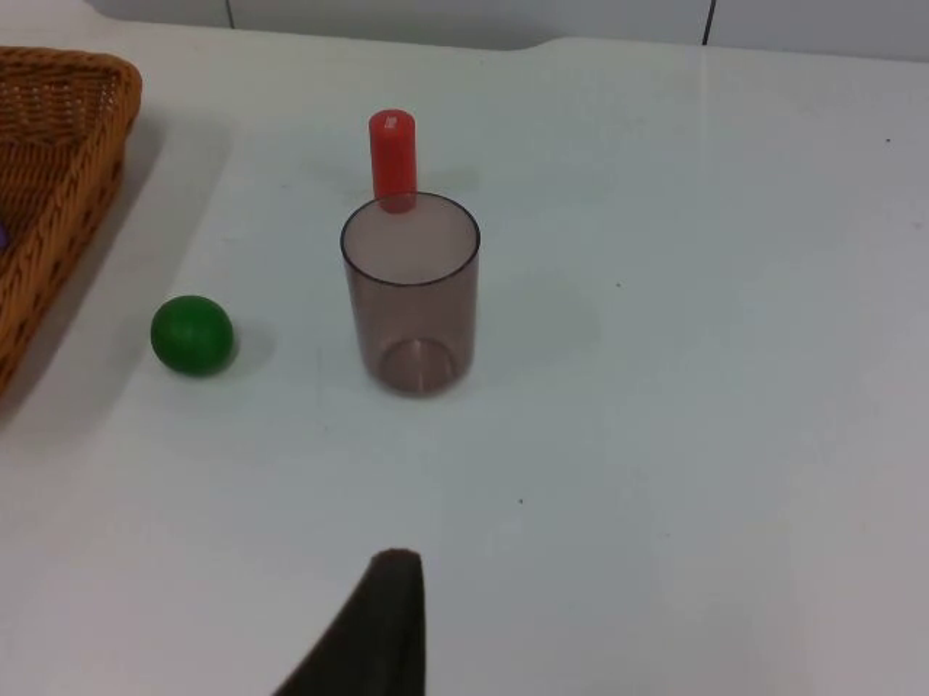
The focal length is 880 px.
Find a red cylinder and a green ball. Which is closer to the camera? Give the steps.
Red cylinder: pixel (392, 157), depth ~ 56.2 cm
Green ball: pixel (192, 335), depth ~ 47.9 cm
Depths: 47.9 < 56.2
Closer: green ball
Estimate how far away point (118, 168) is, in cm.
58.9
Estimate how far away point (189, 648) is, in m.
0.401
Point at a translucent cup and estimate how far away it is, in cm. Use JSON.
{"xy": [410, 297], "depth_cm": 41.7}
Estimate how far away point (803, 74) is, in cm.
71.0
